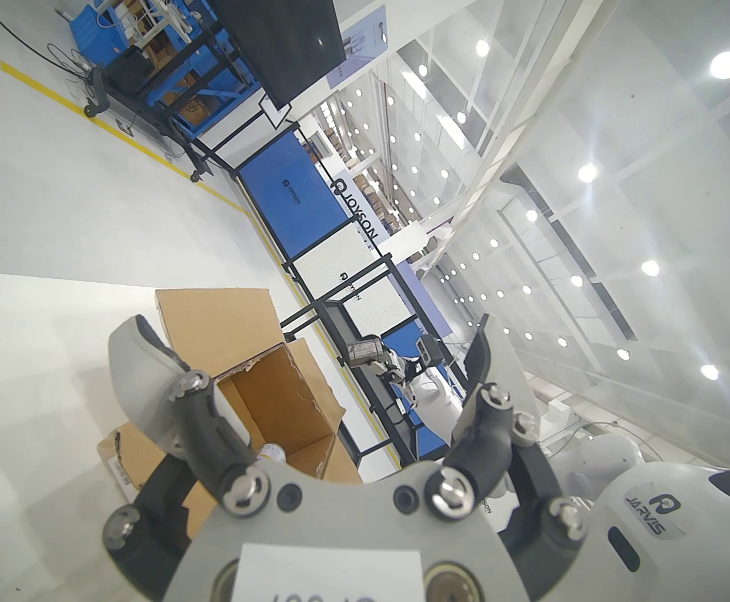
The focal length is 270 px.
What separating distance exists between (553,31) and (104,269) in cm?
479.2

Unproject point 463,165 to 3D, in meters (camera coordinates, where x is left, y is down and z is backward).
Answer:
(-2.085, -2.556, -4.888)

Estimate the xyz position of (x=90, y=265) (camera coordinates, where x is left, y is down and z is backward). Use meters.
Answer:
(1.091, -0.168, -1.094)

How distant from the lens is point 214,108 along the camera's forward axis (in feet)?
9.097

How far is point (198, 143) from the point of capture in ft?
9.656

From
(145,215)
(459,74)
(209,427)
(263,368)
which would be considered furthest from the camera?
(459,74)

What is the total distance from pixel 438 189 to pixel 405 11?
11.649ft

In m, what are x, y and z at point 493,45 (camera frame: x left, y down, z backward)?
(-1.922, -3.476, -3.378)

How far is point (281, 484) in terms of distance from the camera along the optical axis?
0.200 feet

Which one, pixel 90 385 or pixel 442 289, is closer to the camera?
pixel 90 385

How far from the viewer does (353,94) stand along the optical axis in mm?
5240

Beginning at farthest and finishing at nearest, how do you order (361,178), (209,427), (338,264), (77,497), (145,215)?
(361,178) → (338,264) → (145,215) → (77,497) → (209,427)

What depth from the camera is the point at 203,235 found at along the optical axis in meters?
2.100

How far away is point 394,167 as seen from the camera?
6.192 metres

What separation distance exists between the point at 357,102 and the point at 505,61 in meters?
2.869

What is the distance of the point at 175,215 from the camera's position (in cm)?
190.8

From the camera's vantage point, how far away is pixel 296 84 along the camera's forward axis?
2.455 meters

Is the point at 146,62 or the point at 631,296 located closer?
the point at 146,62

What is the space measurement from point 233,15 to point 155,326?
7.681 ft

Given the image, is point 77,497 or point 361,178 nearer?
point 77,497

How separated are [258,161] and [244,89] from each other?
0.913 m

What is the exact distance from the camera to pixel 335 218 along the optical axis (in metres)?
3.295

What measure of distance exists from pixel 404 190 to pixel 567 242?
3.394 meters
